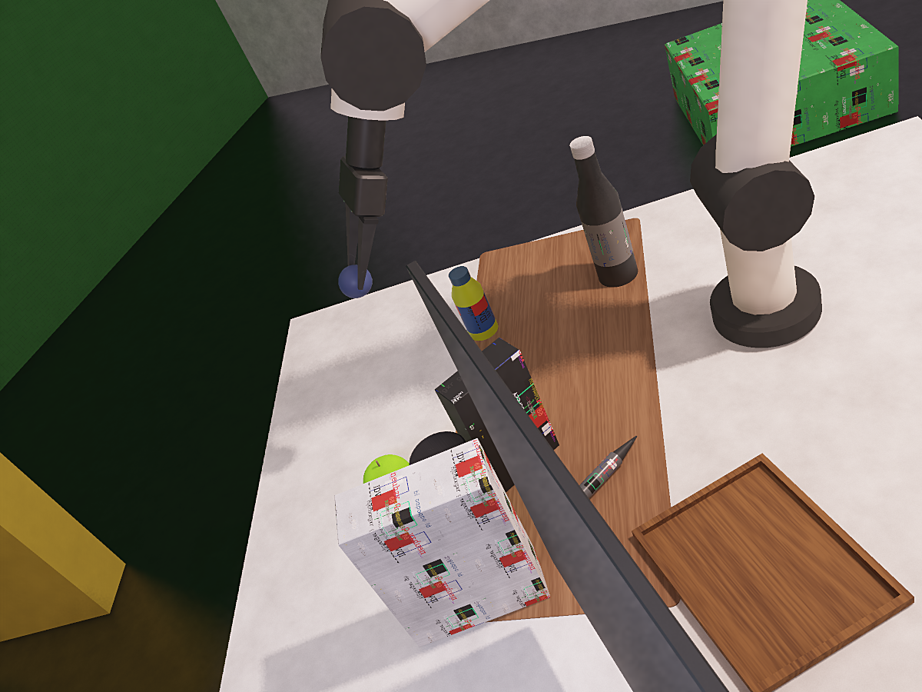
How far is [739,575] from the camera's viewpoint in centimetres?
79.5

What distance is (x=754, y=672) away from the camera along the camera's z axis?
0.72 meters

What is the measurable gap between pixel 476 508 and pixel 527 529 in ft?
0.67

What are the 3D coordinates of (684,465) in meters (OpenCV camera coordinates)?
(0.258, 0.138, 0.917)

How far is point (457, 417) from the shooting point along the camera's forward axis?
0.90m

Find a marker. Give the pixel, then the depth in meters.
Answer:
(605, 469), 0.929 meters

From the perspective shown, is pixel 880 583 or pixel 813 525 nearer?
pixel 880 583

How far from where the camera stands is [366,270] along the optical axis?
0.91m

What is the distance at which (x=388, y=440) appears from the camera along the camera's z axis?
112.0 cm

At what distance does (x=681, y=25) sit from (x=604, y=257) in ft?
9.04

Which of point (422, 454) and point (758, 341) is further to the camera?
point (758, 341)

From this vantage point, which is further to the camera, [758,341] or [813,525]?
[758,341]

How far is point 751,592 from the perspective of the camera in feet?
2.56

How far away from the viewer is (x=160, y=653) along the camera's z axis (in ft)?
6.43

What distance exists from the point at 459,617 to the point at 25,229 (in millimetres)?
3190

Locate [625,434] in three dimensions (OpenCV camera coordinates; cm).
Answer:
(20.3, 10.9, 97.8)

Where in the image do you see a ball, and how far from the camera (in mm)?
(351,282), 922 mm

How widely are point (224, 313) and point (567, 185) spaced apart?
138.0 centimetres

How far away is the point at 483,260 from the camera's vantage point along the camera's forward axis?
135.6 cm
